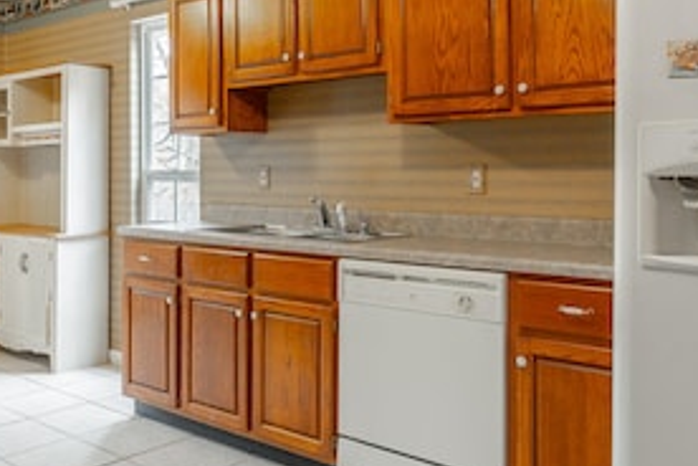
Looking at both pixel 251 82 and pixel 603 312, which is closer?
pixel 603 312

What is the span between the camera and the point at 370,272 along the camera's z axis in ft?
10.0

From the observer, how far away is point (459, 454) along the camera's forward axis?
2871 mm

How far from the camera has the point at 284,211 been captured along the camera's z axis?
13.6 ft

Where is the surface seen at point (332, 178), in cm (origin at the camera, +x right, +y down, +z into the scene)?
(-10, -27, 394)

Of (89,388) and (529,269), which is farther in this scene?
(89,388)

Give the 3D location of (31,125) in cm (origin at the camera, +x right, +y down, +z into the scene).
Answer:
(-218, -74, 519)

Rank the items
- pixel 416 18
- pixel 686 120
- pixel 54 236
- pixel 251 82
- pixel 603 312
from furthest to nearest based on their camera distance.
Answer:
1. pixel 54 236
2. pixel 251 82
3. pixel 416 18
4. pixel 603 312
5. pixel 686 120

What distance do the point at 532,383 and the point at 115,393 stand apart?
253 centimetres

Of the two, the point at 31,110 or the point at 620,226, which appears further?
the point at 31,110

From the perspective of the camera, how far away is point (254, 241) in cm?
341

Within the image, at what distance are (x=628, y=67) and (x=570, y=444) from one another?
3.85ft

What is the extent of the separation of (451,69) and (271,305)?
119cm

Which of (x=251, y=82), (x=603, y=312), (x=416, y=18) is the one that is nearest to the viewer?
(x=603, y=312)

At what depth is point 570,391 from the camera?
8.63 ft

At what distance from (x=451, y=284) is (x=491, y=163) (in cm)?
77

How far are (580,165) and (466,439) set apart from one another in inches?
44.0

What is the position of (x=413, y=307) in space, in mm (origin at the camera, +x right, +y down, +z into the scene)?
(210, 261, 2946)

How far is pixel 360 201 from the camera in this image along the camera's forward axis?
12.6 ft

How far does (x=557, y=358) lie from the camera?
264cm

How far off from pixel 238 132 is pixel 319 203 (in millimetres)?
656

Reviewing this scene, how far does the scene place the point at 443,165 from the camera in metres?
3.56

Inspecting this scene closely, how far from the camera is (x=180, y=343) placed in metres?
3.72
